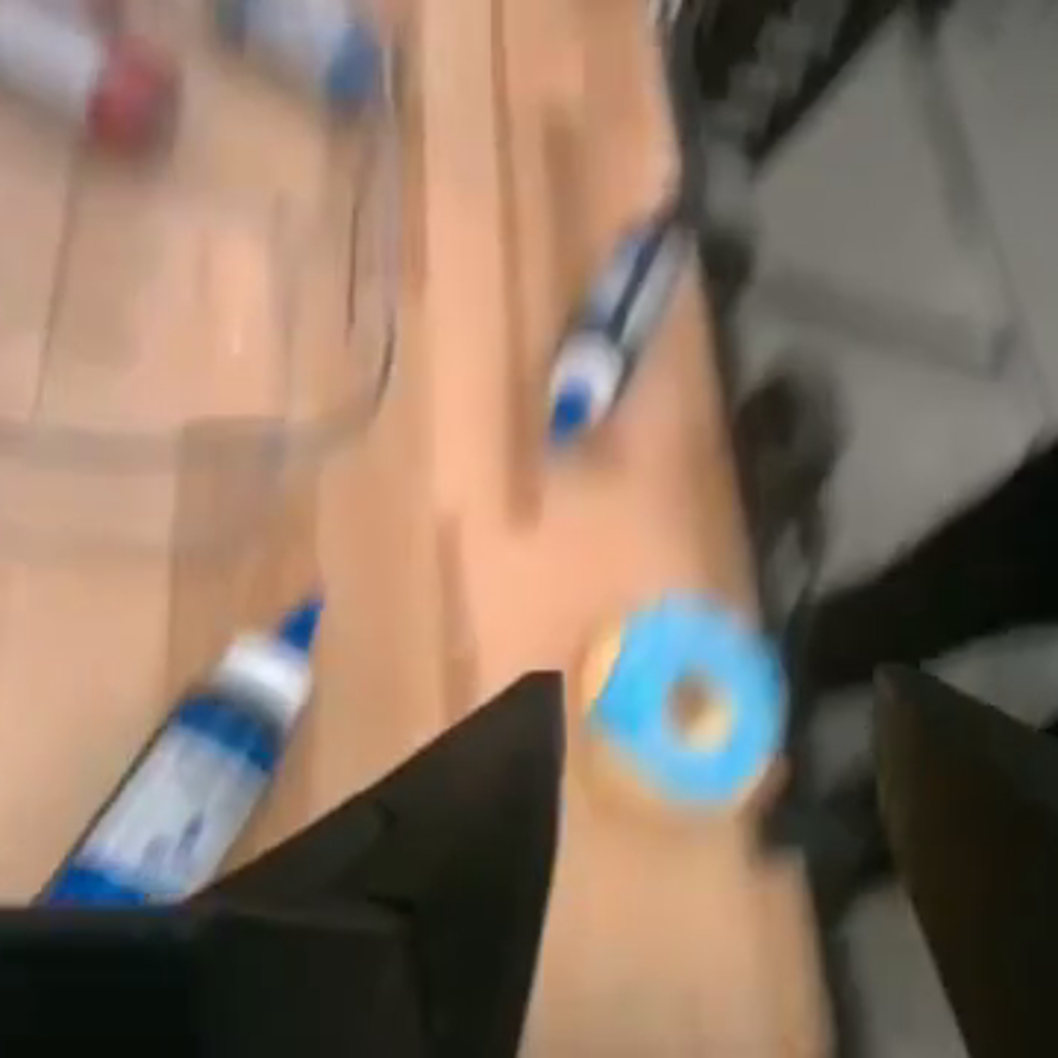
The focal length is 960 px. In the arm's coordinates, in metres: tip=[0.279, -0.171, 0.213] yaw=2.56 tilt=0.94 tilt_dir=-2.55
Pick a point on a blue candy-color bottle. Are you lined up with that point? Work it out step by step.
Blue candy-color bottle: pixel (163, 833)
Going straight down, the gripper lands at: (329, 919)
Gap right in the picture ≈ -0.053 m
Gap up in the picture ≈ 0.015 m
Picture right, in the arm's axes = (cos(yaw), sin(yaw)) = (cos(2.56), sin(2.56)) = (-0.836, 0.549)
Picture up, in the arm's axes = (-sin(yaw), cos(yaw)) = (-0.549, -0.836)
Move = gap right * picture right + gap up * picture up = -0.053 * (-0.836, 0.549) + 0.015 * (-0.549, -0.836) = (0.036, -0.042) m
New position = tip + move = (0.279, -0.171) + (0.036, -0.042) = (0.315, -0.213) m
Length of the move = sqrt(0.036^2 + (-0.042)^2) = 0.055 m
Lined up (within 0.02 m)? 0.055 >= 0.02, so no
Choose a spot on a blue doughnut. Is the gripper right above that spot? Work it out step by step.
Blue doughnut: pixel (686, 642)
Going straight down, the gripper lands at: (329, 919)
Gap right in the picture ≈ 0.114 m
Gap up in the picture ≈ 0.104 m
Picture right, in the arm's axes = (cos(yaw), sin(yaw)) = (cos(2.56), sin(2.56)) = (-0.836, 0.549)
Picture up, in the arm's axes = (-sin(yaw), cos(yaw)) = (-0.549, -0.836)
Move = gap right * picture right + gap up * picture up = 0.114 * (-0.836, 0.549) + 0.104 * (-0.549, -0.836) = (-0.152, -0.024) m
New position = tip + move = (0.279, -0.171) + (-0.152, -0.024) = (0.127, -0.195) m
Length of the move = sqrt((-0.152)^2 + (-0.024)^2) = 0.154 m
Lined up (within 0.02 m)? 0.154 >= 0.02, so no
